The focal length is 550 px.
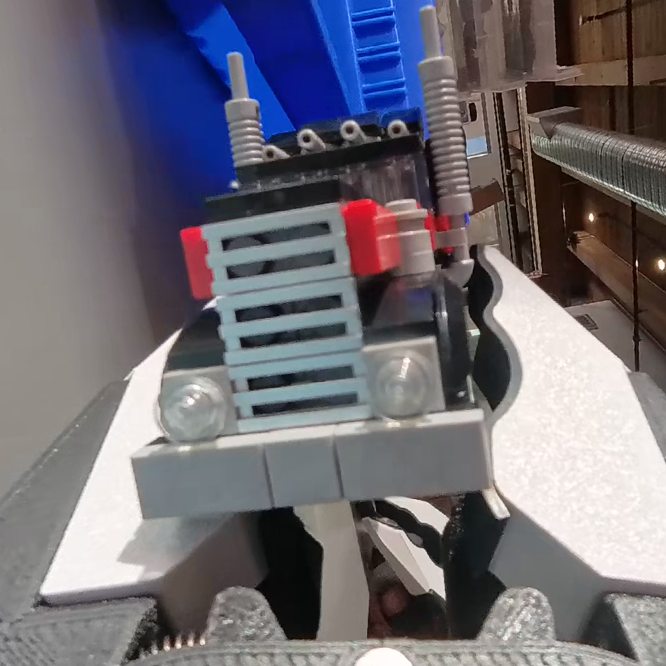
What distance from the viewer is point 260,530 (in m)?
0.08

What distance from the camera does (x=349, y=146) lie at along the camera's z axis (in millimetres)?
98

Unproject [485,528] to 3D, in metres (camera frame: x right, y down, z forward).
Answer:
(0.021, 0.026, 0.072)

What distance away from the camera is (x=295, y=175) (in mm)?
96

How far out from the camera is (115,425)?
0.09 m

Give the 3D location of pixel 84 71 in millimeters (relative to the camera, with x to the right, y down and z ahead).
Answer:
(-58, -62, 134)

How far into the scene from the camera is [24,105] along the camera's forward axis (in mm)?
111

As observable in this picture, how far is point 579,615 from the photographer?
0.209ft

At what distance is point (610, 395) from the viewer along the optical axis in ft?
0.28

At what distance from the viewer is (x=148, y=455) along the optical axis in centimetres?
6.7

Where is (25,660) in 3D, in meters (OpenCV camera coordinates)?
(-0.031, 0.033, 0.060)

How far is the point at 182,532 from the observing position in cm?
7.0
